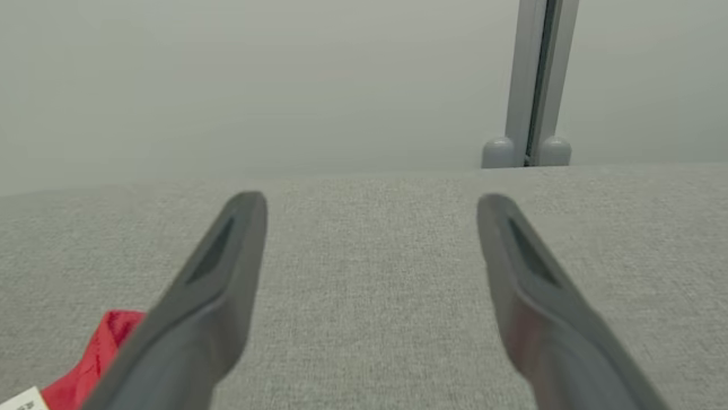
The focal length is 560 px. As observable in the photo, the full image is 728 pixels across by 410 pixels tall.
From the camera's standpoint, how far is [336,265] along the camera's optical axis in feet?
0.981

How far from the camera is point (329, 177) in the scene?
0.392 m

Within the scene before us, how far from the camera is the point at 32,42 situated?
0.639m

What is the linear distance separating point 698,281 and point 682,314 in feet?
0.096

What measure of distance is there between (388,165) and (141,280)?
44.5cm

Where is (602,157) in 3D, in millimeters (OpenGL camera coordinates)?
(306, 60, -697)

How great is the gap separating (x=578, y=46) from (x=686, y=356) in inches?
18.53

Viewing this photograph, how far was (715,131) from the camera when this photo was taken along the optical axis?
665 millimetres

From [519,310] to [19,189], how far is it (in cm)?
83.2

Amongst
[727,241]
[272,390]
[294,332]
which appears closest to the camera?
[272,390]

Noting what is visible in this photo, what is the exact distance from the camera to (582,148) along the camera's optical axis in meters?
0.691

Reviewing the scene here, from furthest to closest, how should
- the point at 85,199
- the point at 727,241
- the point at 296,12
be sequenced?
the point at 296,12, the point at 85,199, the point at 727,241

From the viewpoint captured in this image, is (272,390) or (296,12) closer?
(272,390)

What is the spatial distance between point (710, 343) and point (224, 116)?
0.578 metres

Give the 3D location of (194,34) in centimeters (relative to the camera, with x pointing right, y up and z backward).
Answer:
(-19.4, 19.4, -62.6)

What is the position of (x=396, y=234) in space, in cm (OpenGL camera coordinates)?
(1.9, -1.7, -32.1)

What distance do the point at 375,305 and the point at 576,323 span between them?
0.652 feet

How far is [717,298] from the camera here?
0.848 ft

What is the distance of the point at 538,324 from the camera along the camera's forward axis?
78mm

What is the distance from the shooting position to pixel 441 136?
68.7cm

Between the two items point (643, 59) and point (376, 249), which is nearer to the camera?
point (376, 249)

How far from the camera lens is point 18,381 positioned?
9.75 inches

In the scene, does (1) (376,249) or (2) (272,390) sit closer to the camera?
(2) (272,390)
